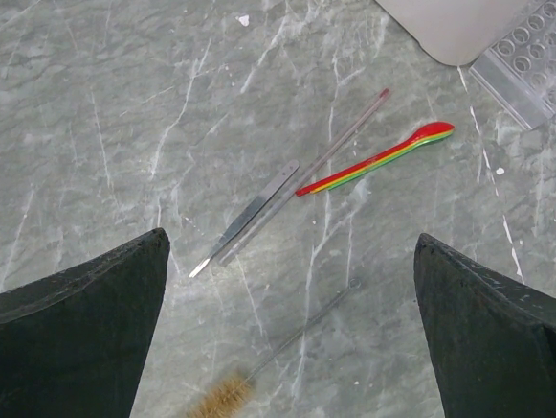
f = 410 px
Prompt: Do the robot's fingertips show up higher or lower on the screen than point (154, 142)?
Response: Lower.

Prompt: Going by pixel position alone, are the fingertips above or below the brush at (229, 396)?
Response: Above.

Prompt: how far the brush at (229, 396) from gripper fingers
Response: 8.4 inches.

